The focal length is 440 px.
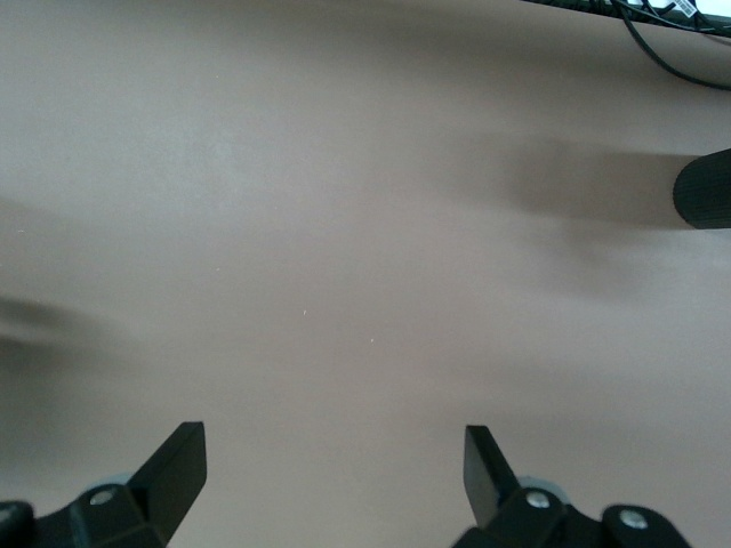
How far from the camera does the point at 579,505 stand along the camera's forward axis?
0.609 m

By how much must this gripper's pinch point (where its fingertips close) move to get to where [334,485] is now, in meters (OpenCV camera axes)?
(-0.037, 0.235, 0.453)

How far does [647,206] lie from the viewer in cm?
57.7

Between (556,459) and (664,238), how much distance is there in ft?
1.089

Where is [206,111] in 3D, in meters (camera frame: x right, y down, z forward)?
(-0.215, -0.219, 0.584)

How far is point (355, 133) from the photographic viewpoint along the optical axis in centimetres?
58.1

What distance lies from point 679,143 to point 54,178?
83.4 centimetres

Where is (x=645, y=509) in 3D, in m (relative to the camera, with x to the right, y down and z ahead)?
(0.062, 0.053, 0.099)

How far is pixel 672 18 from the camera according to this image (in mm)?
561

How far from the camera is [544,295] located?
58.9 centimetres

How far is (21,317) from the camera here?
0.611 m

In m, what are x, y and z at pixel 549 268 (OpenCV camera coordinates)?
(0.242, -0.009, 0.587)

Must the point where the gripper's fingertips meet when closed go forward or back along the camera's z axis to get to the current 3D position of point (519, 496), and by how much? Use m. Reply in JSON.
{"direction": "back", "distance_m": 0.056}

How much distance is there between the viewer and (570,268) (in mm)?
586

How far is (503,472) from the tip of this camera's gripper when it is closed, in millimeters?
66

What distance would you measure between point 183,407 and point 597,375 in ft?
1.877

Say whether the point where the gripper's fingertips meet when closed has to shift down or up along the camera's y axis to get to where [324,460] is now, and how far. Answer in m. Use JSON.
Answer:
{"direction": "down", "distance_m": 0.198}

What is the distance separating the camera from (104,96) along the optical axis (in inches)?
23.07

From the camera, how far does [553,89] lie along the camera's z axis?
0.570m

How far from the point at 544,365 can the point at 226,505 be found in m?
0.485

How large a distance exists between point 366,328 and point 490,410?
0.205m

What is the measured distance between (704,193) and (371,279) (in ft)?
1.336
